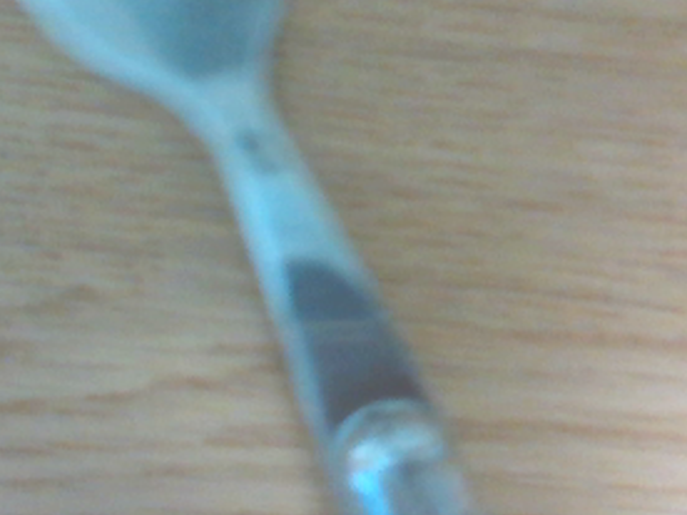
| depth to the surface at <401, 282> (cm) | 15.1 |
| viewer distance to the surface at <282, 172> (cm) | 14.7 |
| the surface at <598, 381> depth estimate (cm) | 15.2 |
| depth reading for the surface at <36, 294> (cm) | 14.8 |
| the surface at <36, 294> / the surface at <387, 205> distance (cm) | 3.6 |
